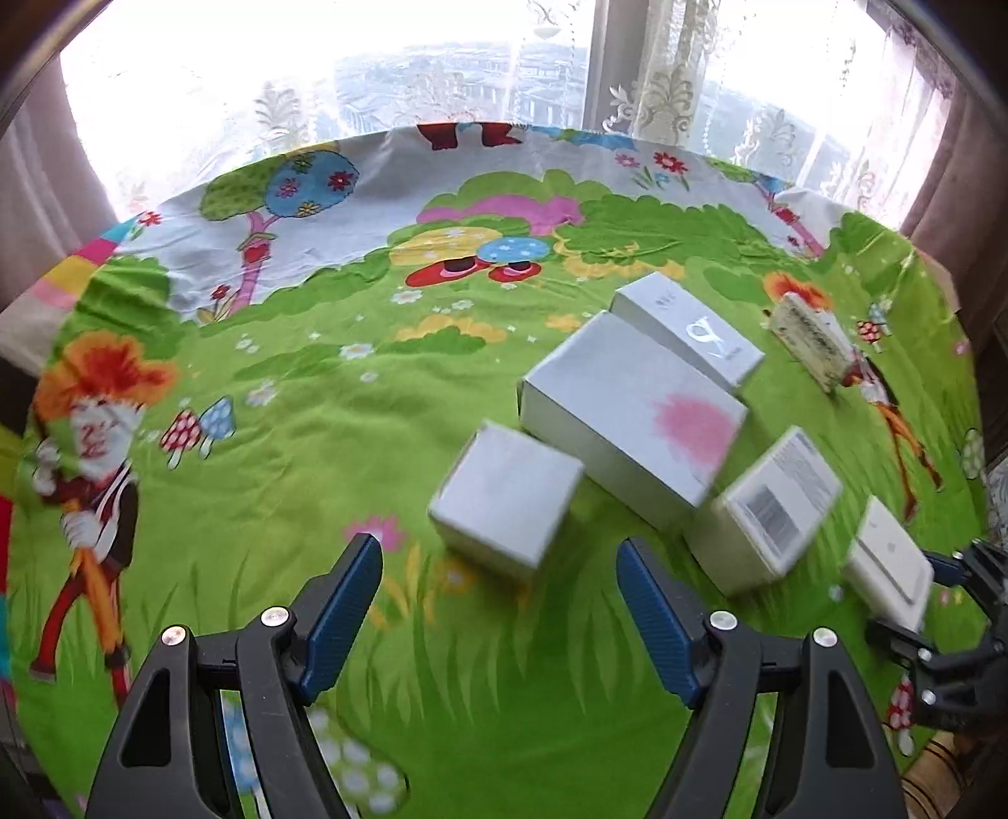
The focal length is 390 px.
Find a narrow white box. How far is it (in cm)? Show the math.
Pixel: (502, 501)
Opposite edges: (450, 472), (558, 526)
Size in the image = sqrt((558 - 450)**2 + (526 - 472)**2) = 121 px
Physical size ~ 4.0 cm
Depth = focal length * physical size / size in the image = 390 * 4.0 / 121 = 12.9 cm
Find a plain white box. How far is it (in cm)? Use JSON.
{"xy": [649, 428], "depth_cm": 14.8}
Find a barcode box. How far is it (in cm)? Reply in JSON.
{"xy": [757, 530], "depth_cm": 11.8}
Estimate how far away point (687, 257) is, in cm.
28.3
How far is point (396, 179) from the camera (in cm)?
30.9
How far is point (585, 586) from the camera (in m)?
0.149
